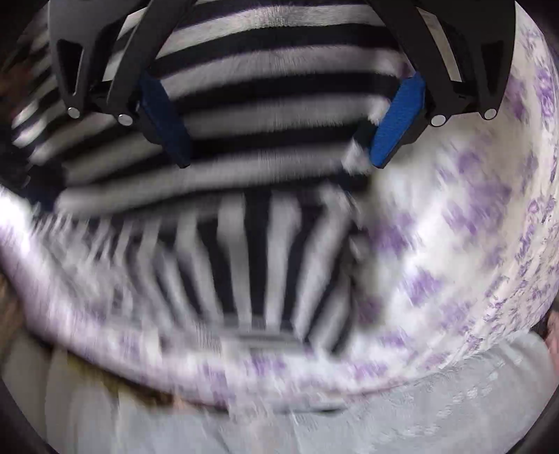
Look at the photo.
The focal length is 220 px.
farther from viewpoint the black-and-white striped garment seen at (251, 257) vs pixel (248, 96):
the black-and-white striped garment seen at (251, 257)
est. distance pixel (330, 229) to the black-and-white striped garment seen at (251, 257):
5.3 cm
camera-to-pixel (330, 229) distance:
11.5 cm
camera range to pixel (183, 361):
26.8 cm
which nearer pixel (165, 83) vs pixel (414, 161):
pixel (165, 83)
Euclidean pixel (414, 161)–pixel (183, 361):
38.7 cm
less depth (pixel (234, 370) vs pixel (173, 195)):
pixel (173, 195)
